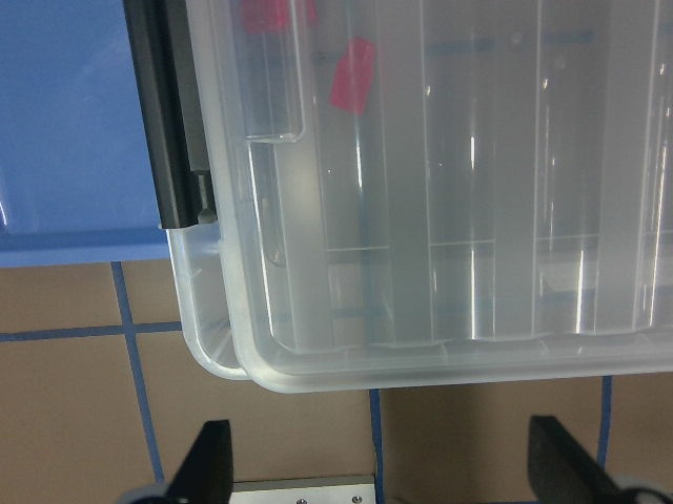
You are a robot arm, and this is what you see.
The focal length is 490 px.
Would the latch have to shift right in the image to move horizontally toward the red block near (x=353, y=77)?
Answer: yes
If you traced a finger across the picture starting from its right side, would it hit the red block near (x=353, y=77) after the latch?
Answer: no
